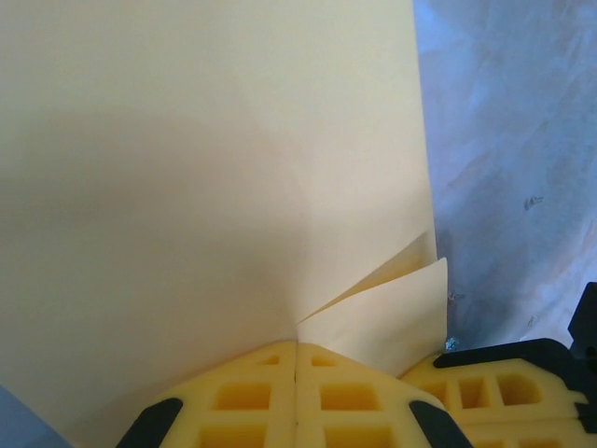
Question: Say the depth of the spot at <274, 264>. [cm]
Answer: 8.1 centimeters

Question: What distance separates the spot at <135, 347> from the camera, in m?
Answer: 0.069 meters

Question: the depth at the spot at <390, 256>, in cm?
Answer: 10.3 centimeters

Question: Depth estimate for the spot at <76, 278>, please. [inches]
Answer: 2.4 inches

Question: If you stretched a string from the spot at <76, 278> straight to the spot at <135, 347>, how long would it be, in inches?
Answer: 0.7 inches

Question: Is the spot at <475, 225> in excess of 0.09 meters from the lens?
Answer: yes

